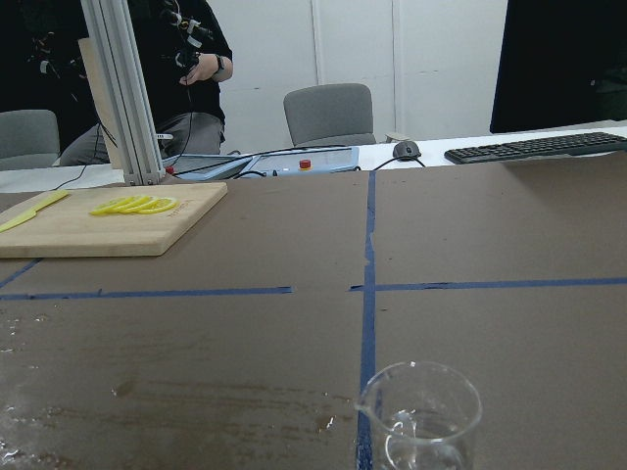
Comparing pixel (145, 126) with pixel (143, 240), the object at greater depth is pixel (145, 126).
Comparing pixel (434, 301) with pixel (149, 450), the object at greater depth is pixel (434, 301).
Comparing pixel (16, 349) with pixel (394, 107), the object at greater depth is pixel (394, 107).
